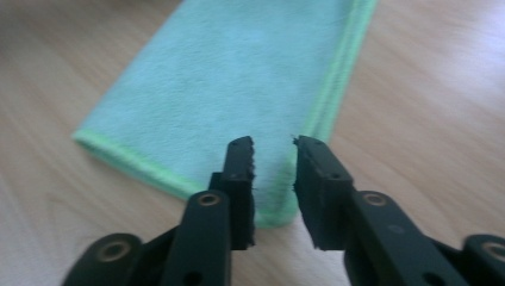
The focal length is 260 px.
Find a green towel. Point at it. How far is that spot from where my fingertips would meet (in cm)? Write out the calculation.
Where the fingertips would meet: at (272, 162), depth ≈ 11.2 cm
Green towel: at (237, 74), depth ≈ 16.8 cm
Ahead = object depth - fingertip depth = 16.8 - 11.2 = 5.6 cm
Right of the fingertips ≈ -1.8 cm
Down from the fingertips ≈ -5.3 cm
Straight-line distance = sqrt(ahead^2 + right^2 + down^2) = sqrt(5.6^2 + (-1.8)^2 + (-5.3)^2) = 7.9 cm
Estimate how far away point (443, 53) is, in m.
0.180
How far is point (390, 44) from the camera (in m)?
0.183
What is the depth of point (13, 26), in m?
0.187
